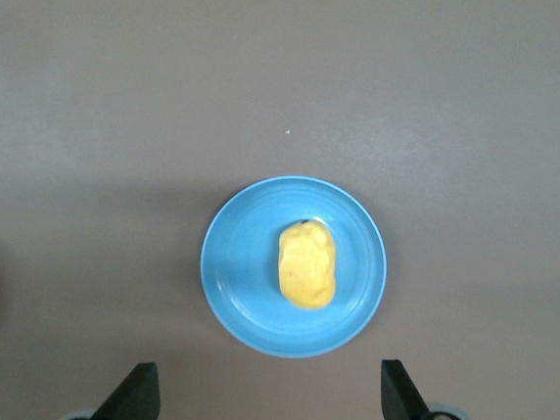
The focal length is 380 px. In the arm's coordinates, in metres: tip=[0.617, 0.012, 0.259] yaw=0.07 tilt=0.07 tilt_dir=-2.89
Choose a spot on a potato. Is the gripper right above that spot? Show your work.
Potato: at (306, 263)
Where the gripper would land: (296, 264)
Error right in the image: about 0.011 m
Error up in the image: about 0.001 m
Image right, in the arm's axes = (cos(yaw), sin(yaw)) = (cos(0.07), sin(0.07)) = (0.998, 0.070)
Image up, in the arm's axes = (-sin(yaw), cos(yaw)) = (-0.070, 0.998)
Move = error right * image right + error up * image up = 0.011 * (0.998, 0.070) + 0.001 * (-0.070, 0.998) = (0.011, 0.002) m
Goal = tip + move = (0.617, 0.012) + (0.011, 0.002) = (0.628, 0.014) m
Length of the move = sqrt(0.011^2 + 0.002^2) = 0.011 m
Lined up (within 0.02 m)? 0.011 < 0.02, so yes
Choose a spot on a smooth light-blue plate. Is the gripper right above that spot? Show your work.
Smooth light-blue plate: at (241, 244)
Where the gripper would land: (296, 264)
Error right in the image: about -0.061 m
Error up in the image: about 0.013 m
Image right, in the arm's axes = (cos(yaw), sin(yaw)) = (cos(0.07), sin(0.07)) = (0.998, 0.070)
Image up, in the arm's axes = (-sin(yaw), cos(yaw)) = (-0.070, 0.998)
Move = error right * image right + error up * image up = -0.061 * (0.998, 0.070) + 0.013 * (-0.070, 0.998) = (-0.062, 0.009) m
Goal = tip + move = (0.617, 0.012) + (-0.062, 0.009) = (0.555, 0.021) m
Length of the move = sqrt((-0.062)^2 + 0.009^2) = 0.063 m
Lined up (within 0.02 m)? 0.063 >= 0.02, so no
